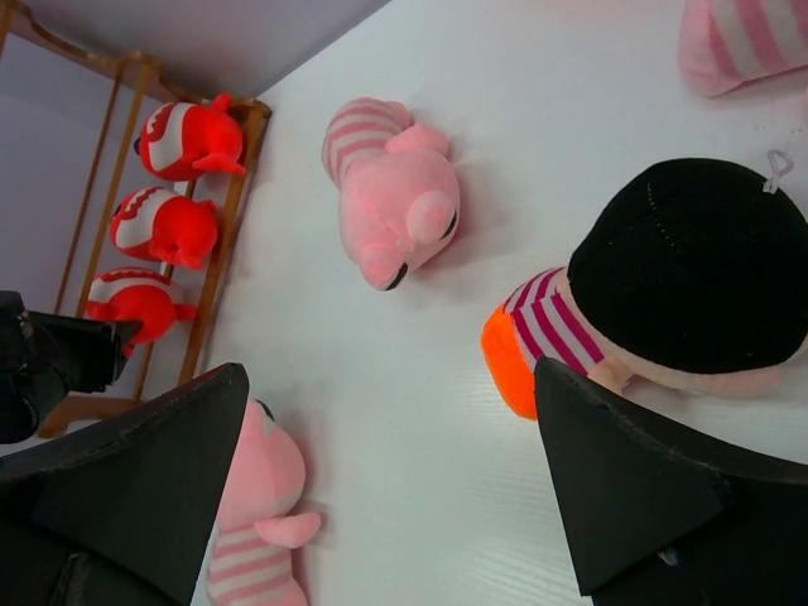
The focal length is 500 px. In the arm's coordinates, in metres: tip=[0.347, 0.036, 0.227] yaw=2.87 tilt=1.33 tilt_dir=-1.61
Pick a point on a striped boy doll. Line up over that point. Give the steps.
Striped boy doll: pixel (534, 325)
Where the gripper would land: (642, 428)
Gap right in the picture ≈ -0.017 m
Gap up in the picture ≈ 0.047 m
Picture right, in the arm's axes = (cos(yaw), sin(yaw)) = (cos(2.87), sin(2.87)) = (-0.963, 0.268)
Picture up, in the arm's axes = (-sin(yaw), cos(yaw)) = (-0.268, -0.963)
Move = gap right × picture right + gap up × picture up = -0.017 × (-0.963, 0.268) + 0.047 × (-0.268, -0.963) = (0.004, -0.050) m
New position = tip + move = (0.347, 0.036) + (0.004, -0.050) = (0.351, -0.014) m
Length of the move = √(0.004² + (-0.050)²) = 0.050 m
Already lined up (within 0.02 m)? 0.050 ≥ 0.02, so no
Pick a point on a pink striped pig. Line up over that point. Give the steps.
Pink striped pig: pixel (250, 562)
Where the gripper would land: (642, 428)
Gap right in the picture ≈ -0.328 m
Gap up in the picture ≈ -0.089 m
Picture right, in the arm's axes = (cos(yaw), sin(yaw)) = (cos(2.87), sin(2.87)) = (-0.963, 0.268)
Picture up, in the arm's axes = (-sin(yaw), cos(yaw)) = (-0.268, -0.963)
Move = gap right × picture right + gap up × picture up = -0.328 × (-0.963, 0.268) + (-0.089) × (-0.268, -0.963) = (0.340, -0.002) m
New position = tip + move = (0.347, 0.036) + (0.340, -0.002) = (0.687, 0.034) m
Length of the move = √(0.340² + (-0.002)²) = 0.340 m
Already lined up (within 0.02 m)? 0.340 ≥ 0.02, so no
